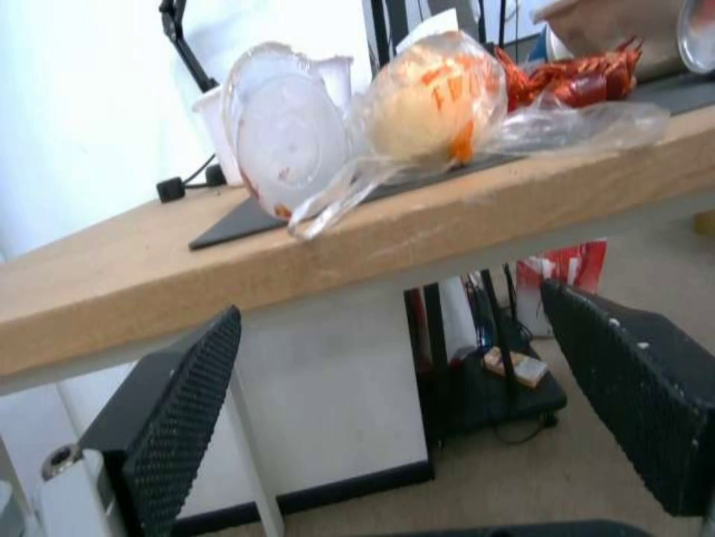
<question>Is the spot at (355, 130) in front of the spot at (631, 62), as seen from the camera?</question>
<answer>yes</answer>
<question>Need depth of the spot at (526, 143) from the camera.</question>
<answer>~19 centimeters</answer>
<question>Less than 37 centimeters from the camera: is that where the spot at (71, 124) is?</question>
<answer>no</answer>
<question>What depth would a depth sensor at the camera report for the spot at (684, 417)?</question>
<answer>~7 centimeters</answer>
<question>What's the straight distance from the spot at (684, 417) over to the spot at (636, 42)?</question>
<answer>~33 centimeters</answer>
